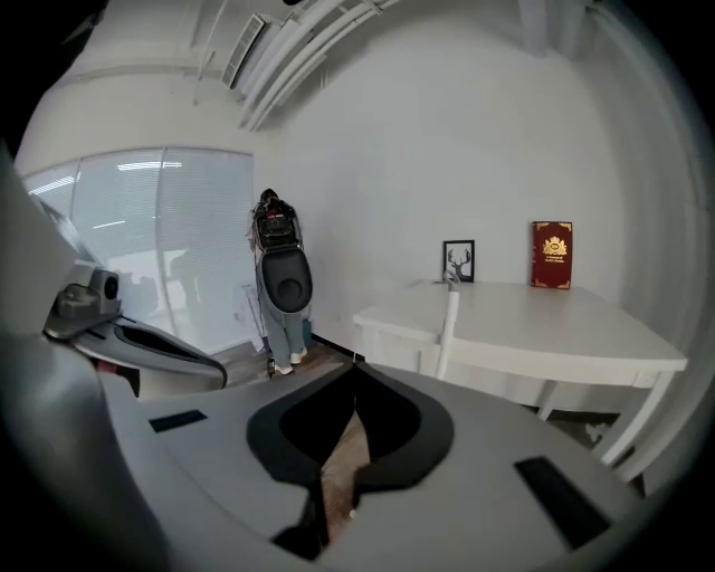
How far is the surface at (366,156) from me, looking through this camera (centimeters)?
94.9

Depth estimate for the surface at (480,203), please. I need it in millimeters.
625

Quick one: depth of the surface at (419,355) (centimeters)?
94.4

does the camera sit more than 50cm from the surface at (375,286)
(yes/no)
Yes

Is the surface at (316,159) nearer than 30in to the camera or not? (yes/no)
No

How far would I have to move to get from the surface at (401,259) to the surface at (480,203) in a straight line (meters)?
0.499

